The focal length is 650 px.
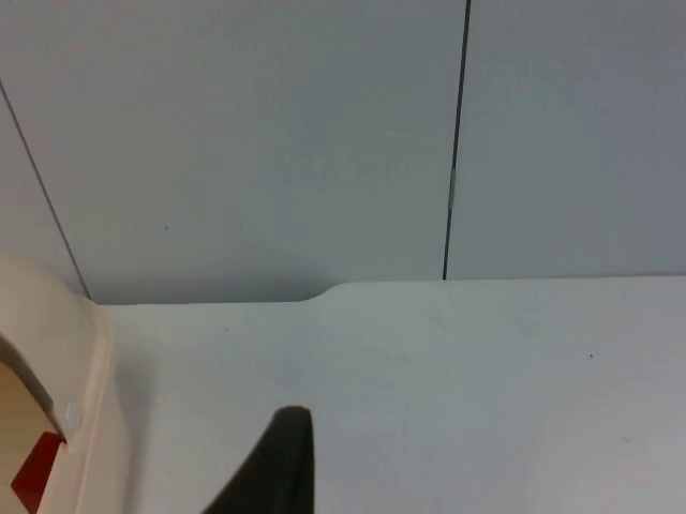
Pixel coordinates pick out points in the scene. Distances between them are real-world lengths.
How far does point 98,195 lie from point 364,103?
273 millimetres

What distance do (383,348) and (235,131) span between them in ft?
0.809

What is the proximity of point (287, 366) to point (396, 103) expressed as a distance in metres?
0.263

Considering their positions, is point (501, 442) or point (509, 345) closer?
point (501, 442)

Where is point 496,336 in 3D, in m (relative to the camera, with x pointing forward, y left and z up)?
(0.638, -0.151, -0.060)

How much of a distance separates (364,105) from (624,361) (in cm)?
33.3

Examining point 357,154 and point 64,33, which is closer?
point 64,33

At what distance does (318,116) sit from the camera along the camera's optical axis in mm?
562

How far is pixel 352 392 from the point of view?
0.596 meters

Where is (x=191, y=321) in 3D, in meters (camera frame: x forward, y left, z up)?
(0.679, 0.156, -0.048)

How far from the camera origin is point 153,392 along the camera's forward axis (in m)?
0.612

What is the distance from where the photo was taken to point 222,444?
0.562 m

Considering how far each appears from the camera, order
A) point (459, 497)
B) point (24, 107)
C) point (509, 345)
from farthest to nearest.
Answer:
point (509, 345) > point (24, 107) > point (459, 497)

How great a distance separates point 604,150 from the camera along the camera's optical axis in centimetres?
58.1

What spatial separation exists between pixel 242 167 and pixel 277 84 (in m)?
0.092

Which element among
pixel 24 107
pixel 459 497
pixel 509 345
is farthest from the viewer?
pixel 509 345

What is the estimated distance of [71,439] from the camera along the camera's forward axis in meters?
0.408

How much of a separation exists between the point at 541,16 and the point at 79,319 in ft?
1.336

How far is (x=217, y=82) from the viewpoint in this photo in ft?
1.778

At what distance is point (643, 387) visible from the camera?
1.914 ft

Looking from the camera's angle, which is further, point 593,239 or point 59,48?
point 593,239

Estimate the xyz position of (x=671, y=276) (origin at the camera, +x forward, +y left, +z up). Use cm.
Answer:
(68.8, -34.4, -0.1)

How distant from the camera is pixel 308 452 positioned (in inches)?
3.82
